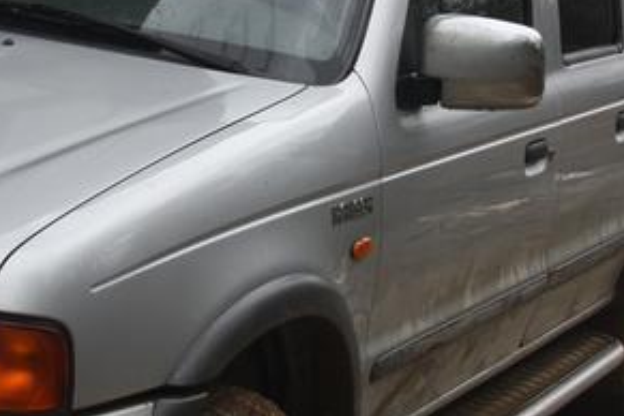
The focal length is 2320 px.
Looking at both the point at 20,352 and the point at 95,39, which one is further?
the point at 95,39

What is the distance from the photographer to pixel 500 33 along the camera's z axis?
189 inches

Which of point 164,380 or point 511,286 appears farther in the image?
point 511,286

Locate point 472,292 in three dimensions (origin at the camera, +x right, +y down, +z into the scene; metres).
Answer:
(0.37, 0.20, 5.39)

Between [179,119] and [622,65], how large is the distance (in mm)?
2367

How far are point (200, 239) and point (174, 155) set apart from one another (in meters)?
0.19

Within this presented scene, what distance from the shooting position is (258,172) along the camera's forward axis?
169 inches

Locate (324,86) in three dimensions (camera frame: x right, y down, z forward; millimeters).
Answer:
(26, -247, 4710)

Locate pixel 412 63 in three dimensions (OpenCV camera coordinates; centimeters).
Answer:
(22, -31, 499)

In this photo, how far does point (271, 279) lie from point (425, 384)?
114 centimetres

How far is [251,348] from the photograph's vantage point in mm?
4417

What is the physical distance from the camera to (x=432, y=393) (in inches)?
212

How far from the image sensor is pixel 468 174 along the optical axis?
5.19m

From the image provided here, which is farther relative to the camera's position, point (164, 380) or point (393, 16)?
point (393, 16)

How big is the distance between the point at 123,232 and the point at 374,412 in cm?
127

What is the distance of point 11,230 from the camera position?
3.74m

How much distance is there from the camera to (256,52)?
4.81m

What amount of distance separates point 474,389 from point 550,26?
943 mm

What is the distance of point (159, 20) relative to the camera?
488cm

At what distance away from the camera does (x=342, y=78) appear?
15.6 ft

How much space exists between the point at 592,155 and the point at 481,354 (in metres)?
0.75

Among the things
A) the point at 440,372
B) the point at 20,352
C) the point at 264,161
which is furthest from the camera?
the point at 440,372

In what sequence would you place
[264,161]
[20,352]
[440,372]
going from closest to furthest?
[20,352] → [264,161] → [440,372]
